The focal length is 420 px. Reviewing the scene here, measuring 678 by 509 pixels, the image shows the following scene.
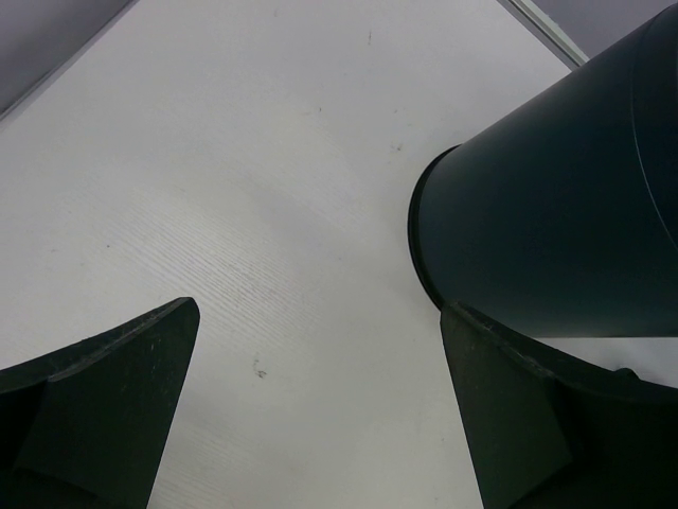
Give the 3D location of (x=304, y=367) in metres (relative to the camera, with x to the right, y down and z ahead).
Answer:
(-0.027, 0.095, 0.371)

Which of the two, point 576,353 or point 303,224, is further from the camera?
point 576,353

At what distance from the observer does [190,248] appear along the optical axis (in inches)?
14.05

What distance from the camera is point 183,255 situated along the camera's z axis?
354 mm

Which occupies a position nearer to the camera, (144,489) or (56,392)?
(56,392)

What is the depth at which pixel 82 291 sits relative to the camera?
0.32 metres

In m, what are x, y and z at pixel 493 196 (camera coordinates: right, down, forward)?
(0.124, -0.050, 0.321)

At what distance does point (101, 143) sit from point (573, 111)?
0.36 metres

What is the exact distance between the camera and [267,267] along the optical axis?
37.6 centimetres

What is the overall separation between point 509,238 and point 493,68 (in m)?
0.32

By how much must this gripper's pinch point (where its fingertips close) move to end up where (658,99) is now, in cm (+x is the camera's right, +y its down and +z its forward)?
(17.1, -9.9, 5.9)

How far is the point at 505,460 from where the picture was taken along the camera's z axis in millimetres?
98

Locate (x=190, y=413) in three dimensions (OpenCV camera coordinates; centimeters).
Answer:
(-11.7, 12.3, 33.3)

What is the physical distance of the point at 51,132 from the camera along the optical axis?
338 mm

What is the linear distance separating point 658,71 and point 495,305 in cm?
20.5

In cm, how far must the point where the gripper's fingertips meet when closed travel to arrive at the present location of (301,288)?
23.5

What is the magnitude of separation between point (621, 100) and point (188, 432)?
14.66 inches

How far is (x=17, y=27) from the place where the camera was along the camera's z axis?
1.120ft

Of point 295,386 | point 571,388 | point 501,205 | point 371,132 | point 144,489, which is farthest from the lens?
point 371,132

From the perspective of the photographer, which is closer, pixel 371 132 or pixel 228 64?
pixel 228 64

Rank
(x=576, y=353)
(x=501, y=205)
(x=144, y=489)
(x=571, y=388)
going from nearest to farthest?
(x=571, y=388)
(x=144, y=489)
(x=501, y=205)
(x=576, y=353)

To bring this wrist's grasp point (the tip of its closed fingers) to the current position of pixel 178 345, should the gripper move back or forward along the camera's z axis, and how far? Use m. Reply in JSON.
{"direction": "back", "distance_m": 0.018}

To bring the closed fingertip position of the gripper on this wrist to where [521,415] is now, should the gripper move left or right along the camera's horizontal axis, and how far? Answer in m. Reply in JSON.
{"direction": "right", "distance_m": 0.046}

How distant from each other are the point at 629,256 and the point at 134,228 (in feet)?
1.17

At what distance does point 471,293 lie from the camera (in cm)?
37.3

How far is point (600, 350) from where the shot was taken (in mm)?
491

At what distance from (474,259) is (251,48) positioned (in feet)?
0.98
